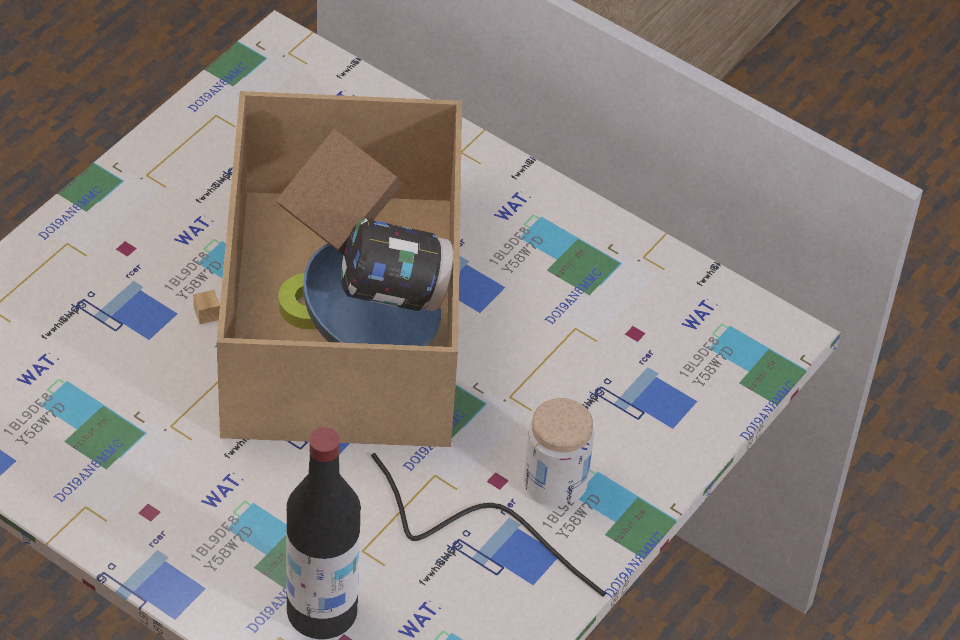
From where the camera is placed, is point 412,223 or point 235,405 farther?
point 412,223

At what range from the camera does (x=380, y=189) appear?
117.91 inches

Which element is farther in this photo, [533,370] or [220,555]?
[533,370]

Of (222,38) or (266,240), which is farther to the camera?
(222,38)

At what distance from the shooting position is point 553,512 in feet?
9.667

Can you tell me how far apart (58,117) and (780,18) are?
48.12 inches

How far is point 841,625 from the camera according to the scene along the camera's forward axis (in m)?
3.726

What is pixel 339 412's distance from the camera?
2.950 metres

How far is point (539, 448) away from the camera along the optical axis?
2.883m

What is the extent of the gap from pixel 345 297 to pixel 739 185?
530 mm

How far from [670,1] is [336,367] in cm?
133.4

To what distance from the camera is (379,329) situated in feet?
9.985

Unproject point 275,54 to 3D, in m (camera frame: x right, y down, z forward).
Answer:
(-0.261, -0.338, 3.384)

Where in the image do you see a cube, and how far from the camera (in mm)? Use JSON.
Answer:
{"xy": [206, 306], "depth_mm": 3077}

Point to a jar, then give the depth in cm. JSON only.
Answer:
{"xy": [558, 452], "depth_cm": 287.7}

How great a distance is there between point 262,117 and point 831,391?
0.821m

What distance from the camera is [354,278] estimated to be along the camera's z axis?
292.4cm

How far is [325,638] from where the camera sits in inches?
111.15

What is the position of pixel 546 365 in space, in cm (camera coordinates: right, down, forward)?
(7.7, 5.3, 308.1)
